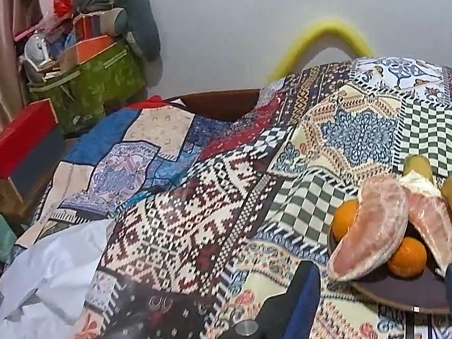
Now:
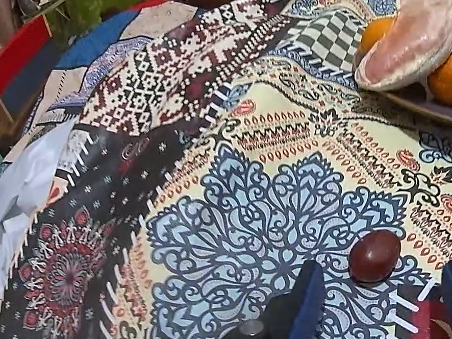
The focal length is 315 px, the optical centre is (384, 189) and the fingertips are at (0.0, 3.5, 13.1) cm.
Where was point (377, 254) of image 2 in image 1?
out of view
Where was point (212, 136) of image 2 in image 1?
[225, 320]
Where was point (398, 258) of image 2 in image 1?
out of view
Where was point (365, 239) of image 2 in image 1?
out of view
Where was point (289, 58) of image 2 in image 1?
[275, 244]
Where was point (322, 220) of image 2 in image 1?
out of view
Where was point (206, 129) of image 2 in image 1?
[219, 310]
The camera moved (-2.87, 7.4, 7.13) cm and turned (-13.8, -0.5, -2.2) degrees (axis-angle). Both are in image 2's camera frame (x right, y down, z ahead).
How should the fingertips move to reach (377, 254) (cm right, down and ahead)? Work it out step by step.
In image 1: out of view, so can't triangulate
Depth by eye ~ 13.2 cm
Right of the camera = (x - centre x) * depth / focal length = (377 - 384) * 13.2 / 315 = -0.3 cm
Down from the camera = (y - centre y) * depth / focal length = (254 - 189) * 13.2 / 315 = 2.7 cm
Offset = (right, down, depth) - fingertips = (-0.3, 2.7, 13.2) - (0.0, 3.5, 13.1) = (-0.3, -0.8, 0.1) cm
Would closing now pinch that exact spot? yes
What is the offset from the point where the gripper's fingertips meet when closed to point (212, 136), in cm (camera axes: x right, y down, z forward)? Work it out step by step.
In image 1: (225, 320)
Lens distortion: too large to triangulate
Depth by eye ~ 15.3 cm
Right of the camera ~ -9.5 cm
Down from the camera ~ -2.9 cm
Offset = (right, down, depth) - fingertips = (-9.5, -2.9, 15.3) - (0.0, 3.5, 13.1) = (-9.5, -6.4, 2.2) cm
Would closing now pinch that exact spot? no
